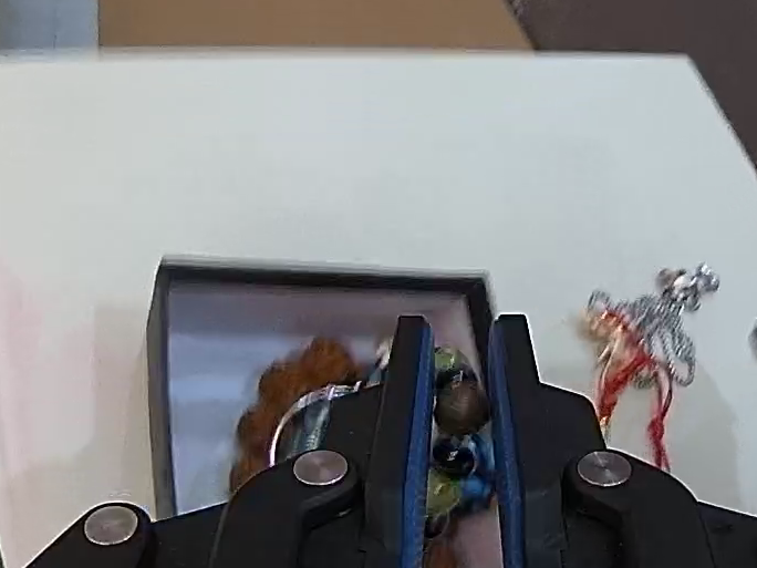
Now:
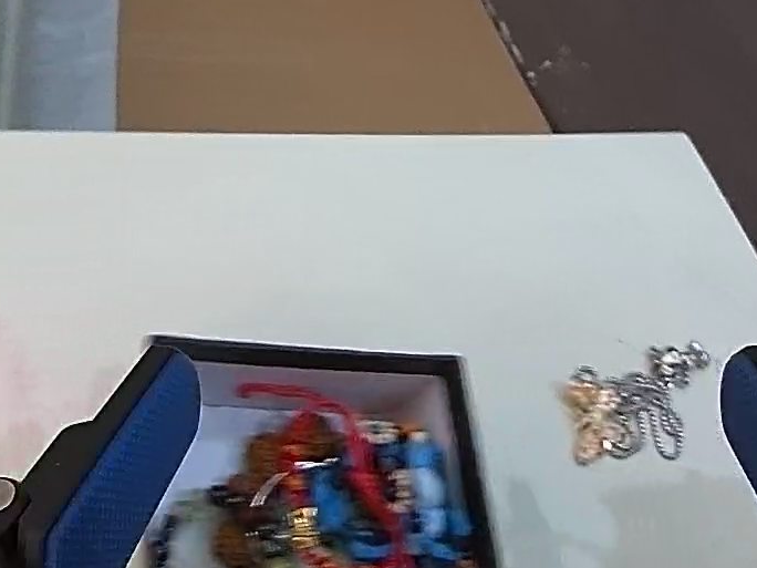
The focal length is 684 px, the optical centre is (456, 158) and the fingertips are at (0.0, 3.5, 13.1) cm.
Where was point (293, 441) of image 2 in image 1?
[313, 367]
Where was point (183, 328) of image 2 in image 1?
[192, 251]
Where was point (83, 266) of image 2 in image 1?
[80, 193]
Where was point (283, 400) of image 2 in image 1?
[302, 323]
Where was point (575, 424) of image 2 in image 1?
[591, 349]
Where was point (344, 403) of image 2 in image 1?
[366, 326]
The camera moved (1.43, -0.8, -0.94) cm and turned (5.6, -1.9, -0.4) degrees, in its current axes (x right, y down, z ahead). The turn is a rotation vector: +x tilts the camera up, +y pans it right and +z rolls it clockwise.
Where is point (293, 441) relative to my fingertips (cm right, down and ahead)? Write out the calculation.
Same point in image 1: (313, 367)
Lens distortion: too large to triangulate
Depth ≈ 21.2 cm
Right of the camera ≈ -5.5 cm
Down from the camera ≈ 9.5 cm
From the fingertips = (right, down, depth) − fingertips = (-5.5, 9.5, 21.2) − (0.0, 3.5, 13.1) = (-5.5, 6.0, 8.1) cm
Between the fingers? no
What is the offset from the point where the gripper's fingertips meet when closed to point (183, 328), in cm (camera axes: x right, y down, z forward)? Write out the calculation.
Same point in image 1: (192, 251)
Lens distortion: too large to triangulate
Depth ≈ 24.5 cm
Right of the camera ≈ -10.6 cm
Down from the camera ≈ 6.6 cm
From the fingertips = (right, down, depth) − fingertips = (-10.6, 6.6, 24.5) − (0.0, 3.5, 13.1) = (-10.6, 3.1, 11.4) cm
Between the fingers? no
